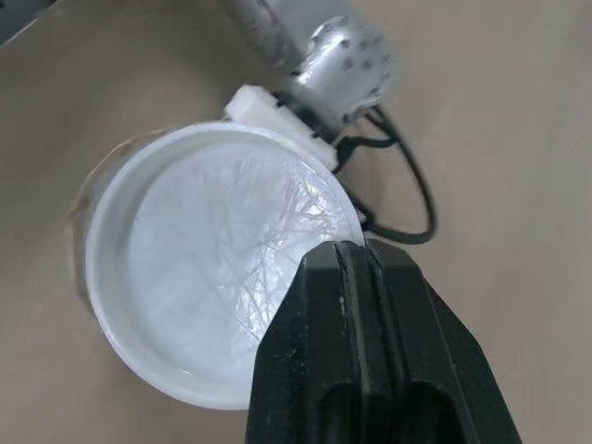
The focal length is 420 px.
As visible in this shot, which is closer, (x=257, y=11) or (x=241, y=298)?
(x=241, y=298)

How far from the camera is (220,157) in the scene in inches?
4.18

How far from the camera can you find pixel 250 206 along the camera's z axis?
4.25 inches

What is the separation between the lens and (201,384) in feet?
0.329

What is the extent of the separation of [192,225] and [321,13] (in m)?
0.182

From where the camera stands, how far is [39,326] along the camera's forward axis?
22.0 cm

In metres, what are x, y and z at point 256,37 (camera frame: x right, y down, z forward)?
(-0.024, -0.113, 0.257)

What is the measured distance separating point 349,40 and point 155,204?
17.2cm

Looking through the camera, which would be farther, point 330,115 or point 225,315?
point 330,115

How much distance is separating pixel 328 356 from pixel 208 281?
54 millimetres

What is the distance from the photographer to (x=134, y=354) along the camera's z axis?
99 mm

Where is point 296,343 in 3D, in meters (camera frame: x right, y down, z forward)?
(0.000, 0.018, 0.065)

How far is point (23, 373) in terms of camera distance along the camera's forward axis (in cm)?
21.4

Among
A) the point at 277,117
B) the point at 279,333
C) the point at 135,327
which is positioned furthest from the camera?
the point at 277,117

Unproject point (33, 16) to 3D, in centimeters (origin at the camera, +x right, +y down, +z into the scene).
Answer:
(-15.8, -12.4, 25.7)

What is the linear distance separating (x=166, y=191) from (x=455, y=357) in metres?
0.077

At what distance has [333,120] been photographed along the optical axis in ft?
0.768

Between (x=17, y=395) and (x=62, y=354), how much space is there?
0.025m

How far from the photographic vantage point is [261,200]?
10.8 centimetres

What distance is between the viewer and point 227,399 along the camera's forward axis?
10.0 cm

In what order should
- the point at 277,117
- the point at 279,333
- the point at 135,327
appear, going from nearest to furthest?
1. the point at 279,333
2. the point at 135,327
3. the point at 277,117

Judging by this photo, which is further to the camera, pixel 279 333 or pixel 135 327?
pixel 135 327

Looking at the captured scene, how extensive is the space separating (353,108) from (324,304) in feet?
0.614
